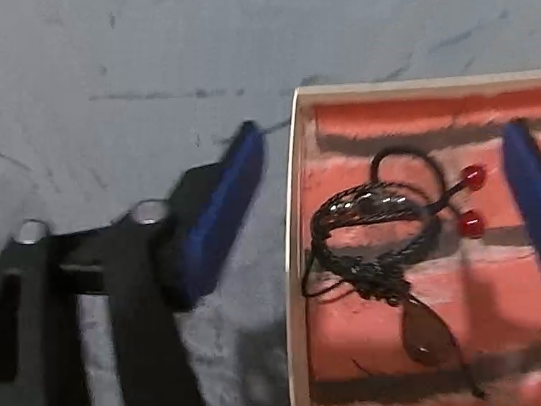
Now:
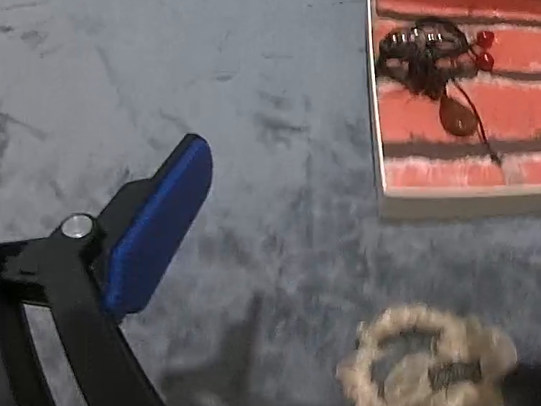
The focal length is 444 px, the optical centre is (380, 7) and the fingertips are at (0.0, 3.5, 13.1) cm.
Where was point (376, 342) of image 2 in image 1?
out of view
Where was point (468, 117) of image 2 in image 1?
[441, 335]
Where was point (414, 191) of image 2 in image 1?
out of view
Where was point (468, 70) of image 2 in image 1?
[448, 238]
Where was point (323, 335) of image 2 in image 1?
out of view
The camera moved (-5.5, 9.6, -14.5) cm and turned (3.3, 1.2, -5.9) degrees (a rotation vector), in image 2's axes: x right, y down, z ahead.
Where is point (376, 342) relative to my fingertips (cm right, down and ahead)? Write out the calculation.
In image 1: out of view, so can't triangulate
Estimated depth ≈ 16.2 cm
Right of the camera ≈ -0.2 cm
Down from the camera ≈ 15.5 cm
From the fingertips = (right, down, depth) - fingertips = (-0.2, 15.5, 16.2) - (0.0, 3.5, 13.1) = (-0.2, 12.0, 3.1) cm
Would the fingertips close on that exact spot? no
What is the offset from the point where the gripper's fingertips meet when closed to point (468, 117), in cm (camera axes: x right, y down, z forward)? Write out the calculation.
In image 1: (441, 335)
Lens distortion: too large to triangulate
Estimated depth ≈ 30.6 cm
Right of the camera ≈ 6.3 cm
Down from the camera ≈ 7.8 cm
From the fingertips = (right, down, depth) - fingertips = (6.3, 7.8, 30.6) - (0.0, 3.5, 13.1) = (6.3, 4.3, 17.5) cm
Would the fingertips close on that exact spot? no
